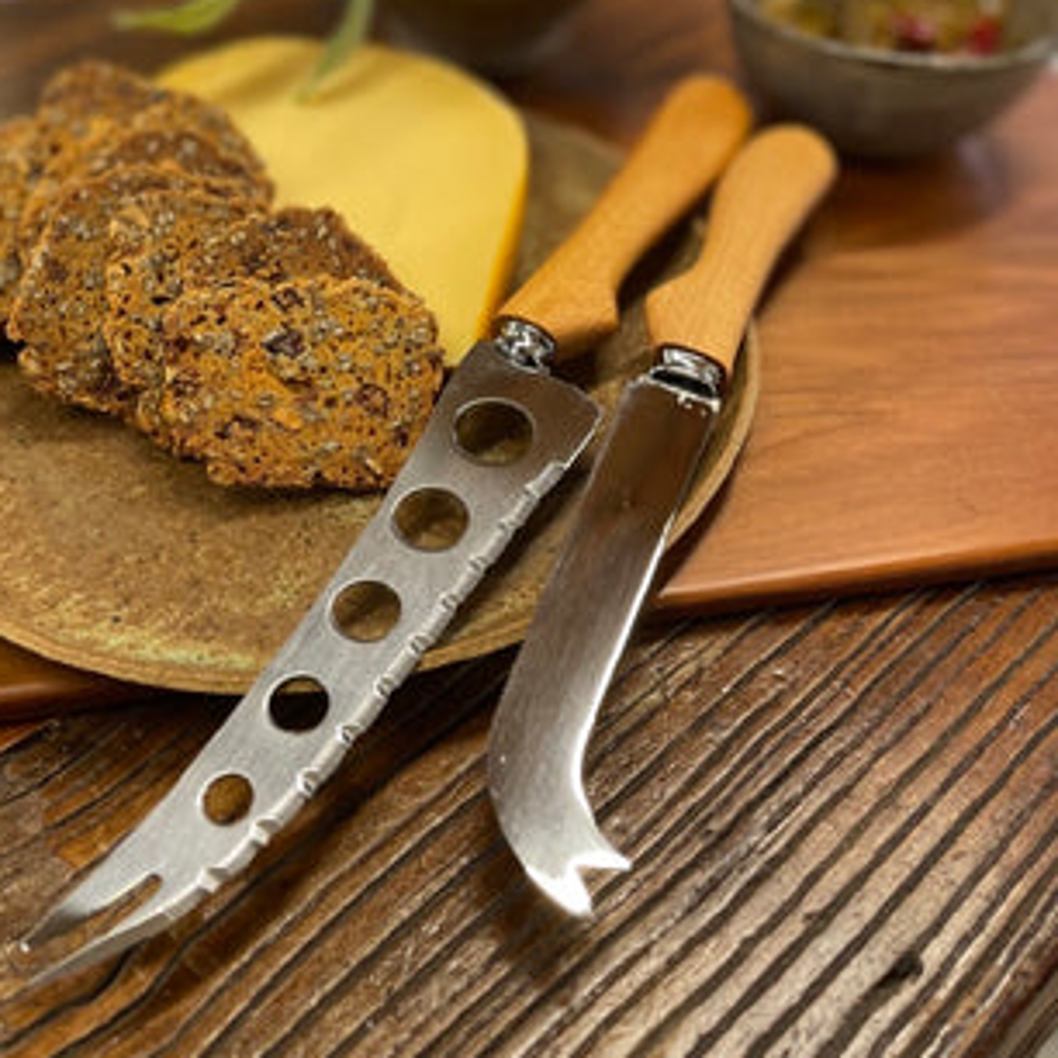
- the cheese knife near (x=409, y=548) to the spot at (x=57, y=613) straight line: 70 millimeters
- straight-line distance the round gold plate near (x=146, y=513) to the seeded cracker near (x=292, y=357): 45 millimeters
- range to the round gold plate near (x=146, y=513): 481 millimeters
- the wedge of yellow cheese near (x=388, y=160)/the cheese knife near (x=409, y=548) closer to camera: the cheese knife
